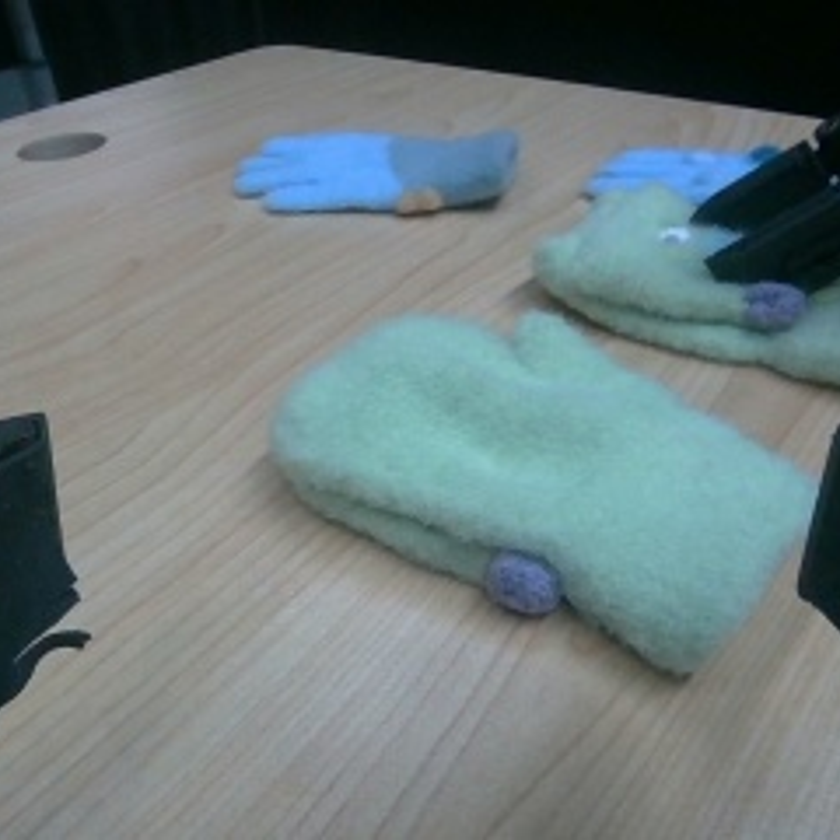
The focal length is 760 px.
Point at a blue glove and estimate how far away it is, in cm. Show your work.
Position in the image: (383, 173)
Edge pixels: (235, 175), (512, 170)
Size in the image = sqrt((512 - 235)**2 + (175 - 170)**2) = 277 px
Physical size ~ 12.9 cm
Distance = focal length * physical size / size in the image = 760 * 12.9 / 277 = 35.4 cm
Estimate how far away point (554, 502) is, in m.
0.158
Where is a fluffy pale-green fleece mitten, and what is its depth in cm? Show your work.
Position in the image: (470, 442)
Edge pixels: (329, 357), (764, 583)
Size in the image = sqrt((764 - 329)**2 + (583 - 357)**2) = 490 px
Physical size ~ 10.6 cm
Distance = focal length * physical size / size in the image = 760 * 10.6 / 490 = 16.4 cm
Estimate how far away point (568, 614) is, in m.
0.157
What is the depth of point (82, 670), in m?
0.153
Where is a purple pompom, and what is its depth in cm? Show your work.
Position in the image: (523, 582)
Edge pixels: (492, 568), (558, 601)
Size in the image = sqrt((558 - 492)**2 + (601 - 568)**2) = 74 px
Physical size ~ 1.4 cm
Distance = focal length * physical size / size in the image = 760 * 1.4 / 74 = 14.4 cm
